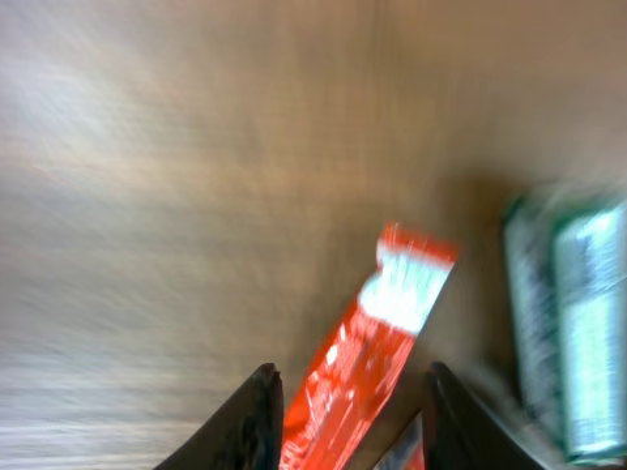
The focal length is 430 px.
spatial distance pixel [596, 414] to pixel [102, 406] (centimetres):
17.6
depth at pixel [470, 140] (centimetres):
15.2
range to pixel [102, 406] (centimetres):
16.1
pixel [596, 414] range from camera (centimetres):
13.7
pixel [103, 127] distance to camera (centimetres):
14.5
pixel [520, 172] distance to camera (centimetres):
15.5
pixel [218, 63]–pixel [470, 140] distance (centimetres):
9.2
pixel [218, 63] z-depth (centimetres):
14.4
